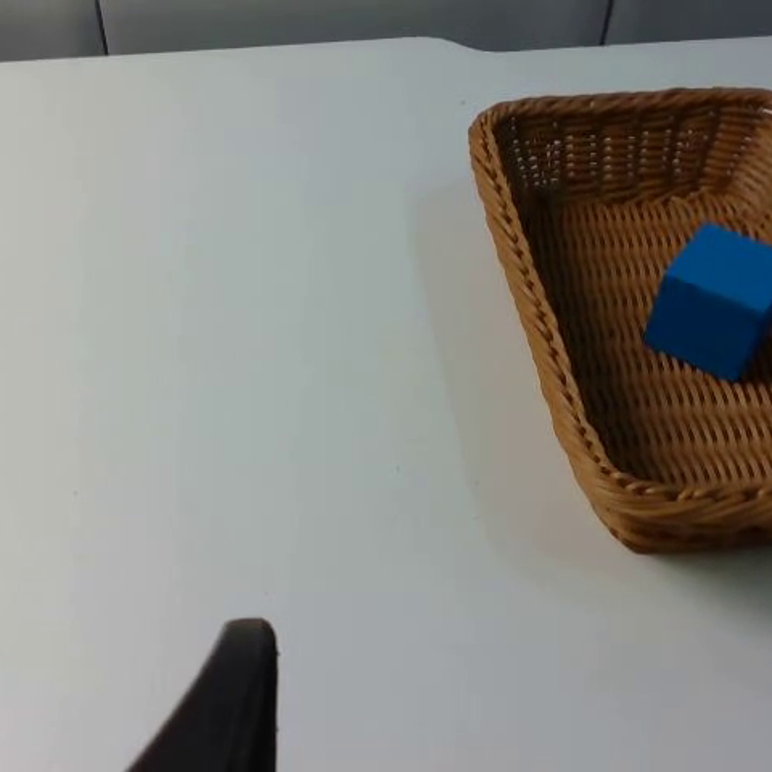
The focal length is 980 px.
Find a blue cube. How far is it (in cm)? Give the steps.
Pixel: (724, 285)
Edges: (689, 362), (746, 238)
Size in the image = √((746 - 689)² + (362 - 238)²) = 136 px
True size ≈ 6.9 cm
Depth = focal length × true size / size in the image = 980 × 6.9 / 136 = 49.7 cm
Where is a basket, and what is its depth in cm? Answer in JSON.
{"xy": [599, 185], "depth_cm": 63.2}
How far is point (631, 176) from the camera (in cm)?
63.1
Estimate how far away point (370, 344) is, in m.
0.558
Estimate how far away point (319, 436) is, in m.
0.517
